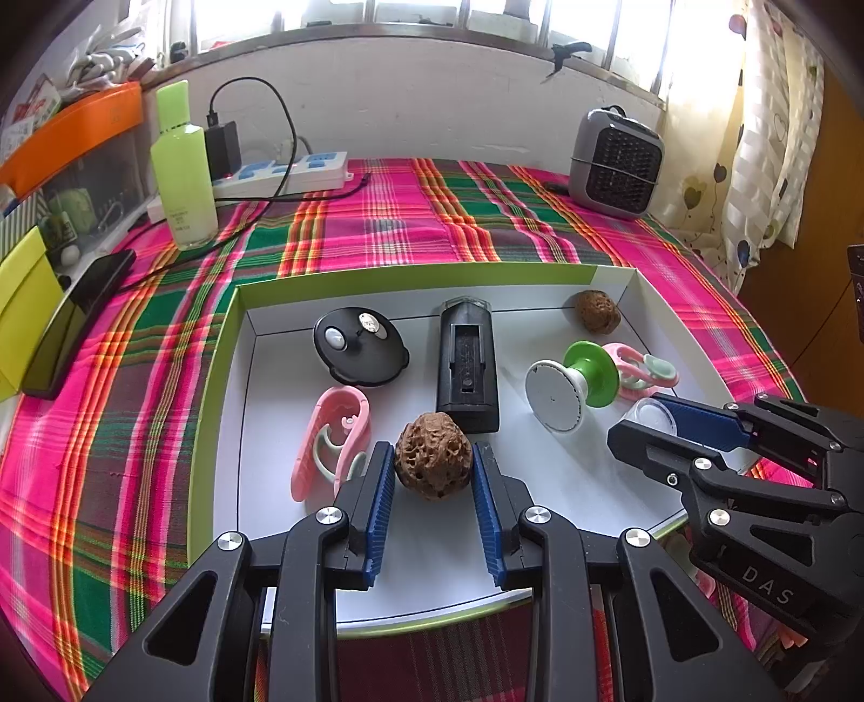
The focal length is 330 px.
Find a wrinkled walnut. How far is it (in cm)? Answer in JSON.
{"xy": [433, 452], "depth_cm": 10.3}
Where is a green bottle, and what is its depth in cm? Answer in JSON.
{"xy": [196, 215], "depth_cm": 20.7}
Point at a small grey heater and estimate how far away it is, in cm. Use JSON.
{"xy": [616, 154], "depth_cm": 27.9}
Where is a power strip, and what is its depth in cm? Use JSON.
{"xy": [319, 171], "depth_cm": 28.7}
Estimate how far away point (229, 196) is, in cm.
27.4
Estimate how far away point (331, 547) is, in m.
0.07
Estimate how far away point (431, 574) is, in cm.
10.2
